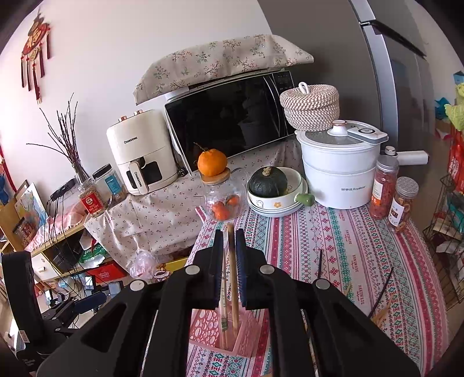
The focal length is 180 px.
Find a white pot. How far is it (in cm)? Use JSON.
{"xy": [342, 191], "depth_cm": 35.7}
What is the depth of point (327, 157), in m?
0.337
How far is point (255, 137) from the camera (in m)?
0.597
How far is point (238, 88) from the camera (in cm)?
50.1
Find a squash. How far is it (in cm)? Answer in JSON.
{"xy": [268, 182], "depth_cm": 43.8}
